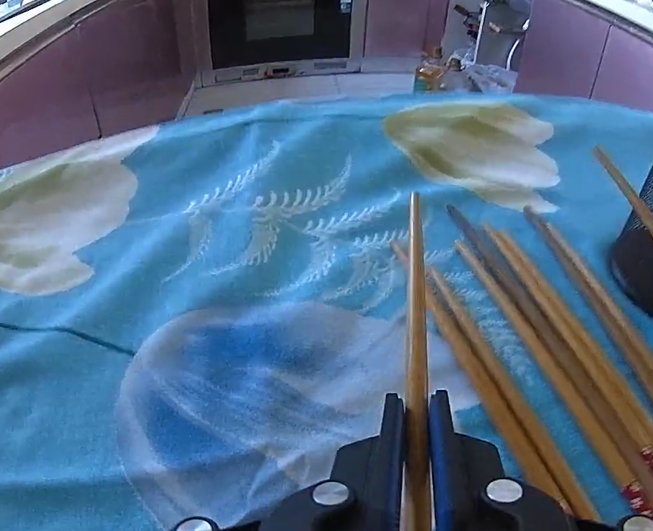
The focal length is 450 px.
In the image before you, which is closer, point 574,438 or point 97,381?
point 574,438

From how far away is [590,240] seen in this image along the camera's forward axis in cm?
22.2

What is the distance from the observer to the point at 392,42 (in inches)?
87.05

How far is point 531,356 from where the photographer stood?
0.17 meters

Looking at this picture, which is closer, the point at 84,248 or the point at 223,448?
the point at 223,448

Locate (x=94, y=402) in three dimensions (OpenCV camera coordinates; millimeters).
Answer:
(-98, 53, 160)

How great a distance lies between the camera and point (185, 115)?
2008mm

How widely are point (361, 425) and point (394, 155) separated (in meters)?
0.18

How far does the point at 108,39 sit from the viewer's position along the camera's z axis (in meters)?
1.00

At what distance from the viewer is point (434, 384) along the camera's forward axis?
0.534 ft

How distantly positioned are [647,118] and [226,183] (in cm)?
38.2

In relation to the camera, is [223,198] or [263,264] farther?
[223,198]

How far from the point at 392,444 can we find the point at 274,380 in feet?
0.27

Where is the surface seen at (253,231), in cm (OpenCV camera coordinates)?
(-3.7, -1.7, 22.5)

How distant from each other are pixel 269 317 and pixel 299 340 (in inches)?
0.71

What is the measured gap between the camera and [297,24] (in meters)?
2.10

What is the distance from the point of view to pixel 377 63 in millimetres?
2291

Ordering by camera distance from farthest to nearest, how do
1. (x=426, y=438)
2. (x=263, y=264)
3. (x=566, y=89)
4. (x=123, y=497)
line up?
(x=566, y=89), (x=263, y=264), (x=123, y=497), (x=426, y=438)

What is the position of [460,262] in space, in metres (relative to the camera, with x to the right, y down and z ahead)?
(0.065, -0.002, 0.211)

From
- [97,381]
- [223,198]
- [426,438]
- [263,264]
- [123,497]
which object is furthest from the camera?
[223,198]

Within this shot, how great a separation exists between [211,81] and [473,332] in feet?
7.94

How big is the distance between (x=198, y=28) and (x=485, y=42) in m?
1.42

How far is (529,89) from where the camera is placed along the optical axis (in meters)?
1.26
